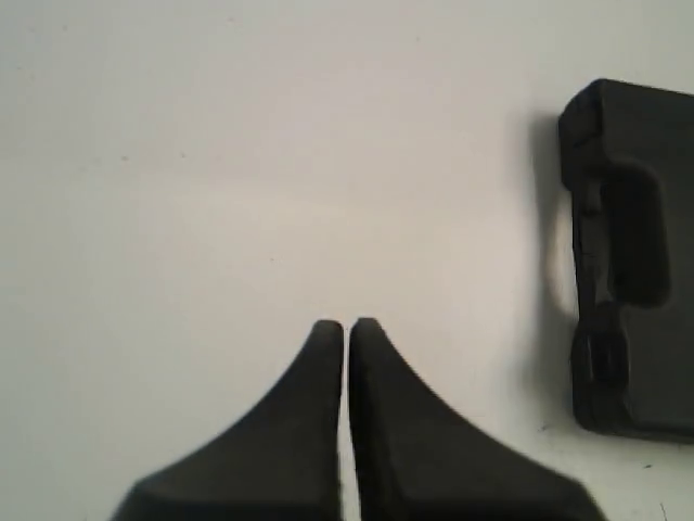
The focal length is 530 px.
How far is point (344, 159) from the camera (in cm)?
42.9
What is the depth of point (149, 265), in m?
0.382
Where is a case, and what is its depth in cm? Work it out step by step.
Pixel: (629, 261)
Edge pixels: (625, 83), (625, 436)
Apparent span = 436 - 83 = 353 px
Real span ≈ 26.1 cm
Distance = focal length × real span / apparent span = 530 × 26.1 / 353 = 39.2 cm
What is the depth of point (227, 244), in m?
0.393
